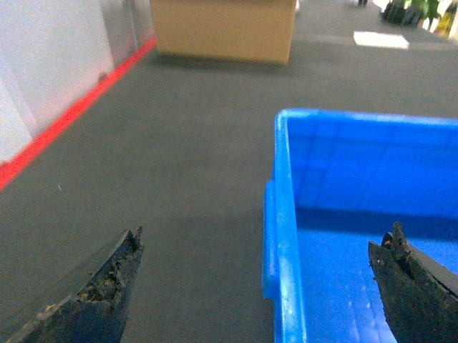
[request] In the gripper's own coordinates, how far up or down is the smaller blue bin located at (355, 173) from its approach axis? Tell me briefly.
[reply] You'd move 4.8 inches down.
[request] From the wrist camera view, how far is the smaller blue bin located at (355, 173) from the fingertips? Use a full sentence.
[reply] From the end effector fingertips to the smaller blue bin located at (355, 173) it is 13.1 inches.
